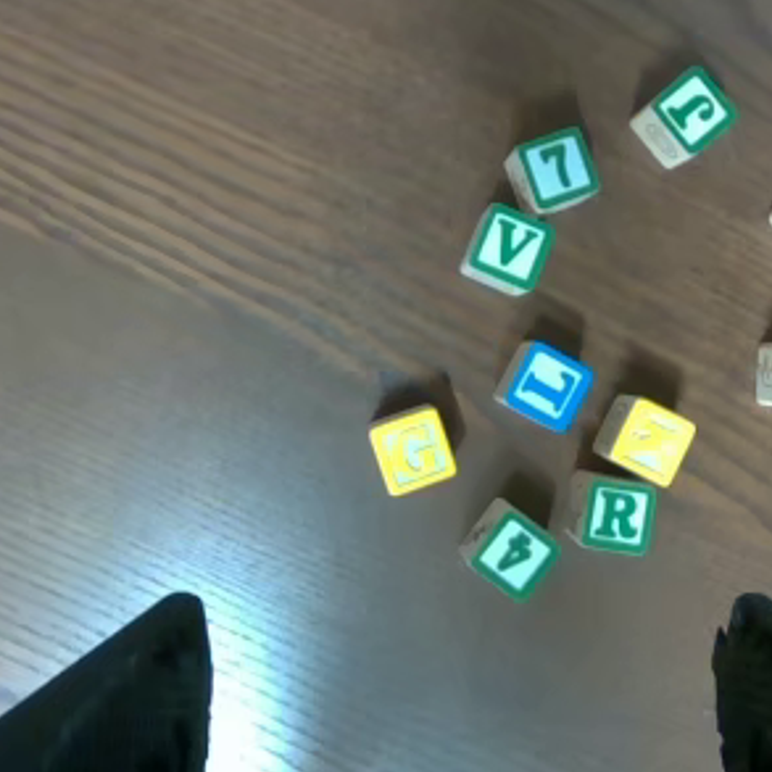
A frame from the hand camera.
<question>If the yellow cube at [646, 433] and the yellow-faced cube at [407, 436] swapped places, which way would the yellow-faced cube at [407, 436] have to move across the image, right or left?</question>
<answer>right</answer>
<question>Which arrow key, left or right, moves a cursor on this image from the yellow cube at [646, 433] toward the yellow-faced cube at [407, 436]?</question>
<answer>left</answer>
